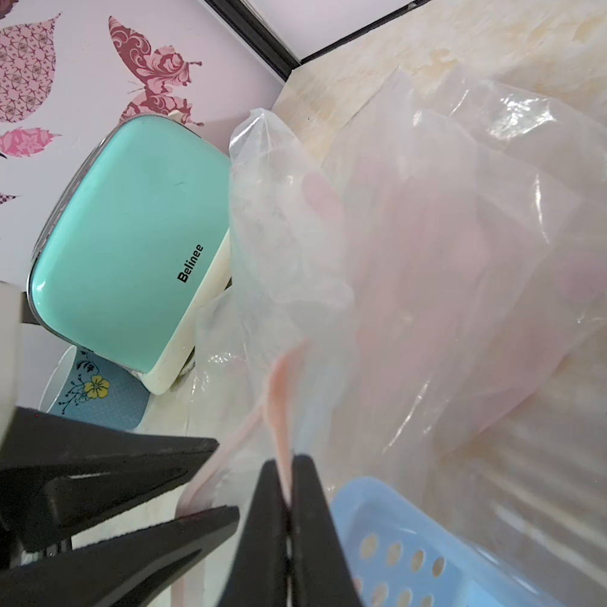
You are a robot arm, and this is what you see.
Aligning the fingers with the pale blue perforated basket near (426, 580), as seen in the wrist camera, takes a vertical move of 10.1 centimeters down.
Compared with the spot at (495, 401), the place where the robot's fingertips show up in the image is lower.
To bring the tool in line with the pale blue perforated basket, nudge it right.
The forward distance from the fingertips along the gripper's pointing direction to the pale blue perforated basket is 3.2 centimeters.
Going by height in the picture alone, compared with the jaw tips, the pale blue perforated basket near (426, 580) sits lower.
